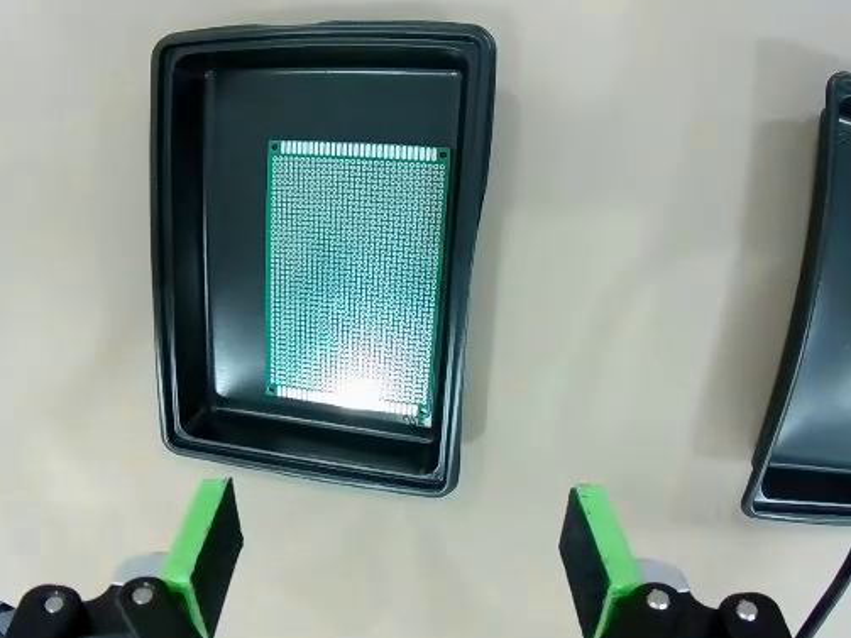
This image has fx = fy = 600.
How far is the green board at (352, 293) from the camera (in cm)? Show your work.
Real size ≈ 12.1 cm
Edge pixels: (346, 408), (360, 143)
Size in pixels = √((360 − 346)² + (408 − 143)²) = 265 px
Depth = focal length × real size ÷ size in pixels = 600 × 12.1 ÷ 265 = 27.4 cm
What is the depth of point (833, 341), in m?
0.227
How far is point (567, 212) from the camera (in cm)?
24.0
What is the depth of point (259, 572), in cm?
32.3
